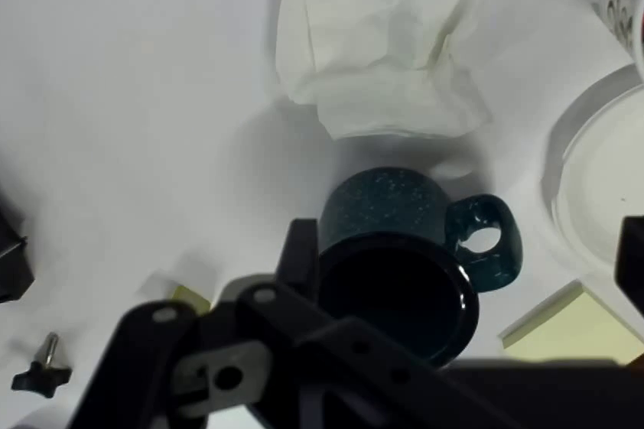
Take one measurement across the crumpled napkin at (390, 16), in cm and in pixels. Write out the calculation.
Actual span ≈ 11.2 cm
Opposite edges: (277, 12), (470, 20)
Span in pixels = √((470 − 277)² + (20 − 12)²) = 193 px
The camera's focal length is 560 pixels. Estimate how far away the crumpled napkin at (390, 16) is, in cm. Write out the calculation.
Distance from the camera = focal length × actual span ÷ span in pixels = 560 × 11.2 ÷ 193 = 32.5 cm
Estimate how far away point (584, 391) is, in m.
0.09
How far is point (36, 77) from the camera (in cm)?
35.7
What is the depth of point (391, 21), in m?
0.33
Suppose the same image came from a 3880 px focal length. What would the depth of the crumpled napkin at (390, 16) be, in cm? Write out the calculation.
Distance from the camera = focal length × actual span ÷ span in pixels = 3880 × 11.2 ÷ 193 = 225.2 cm
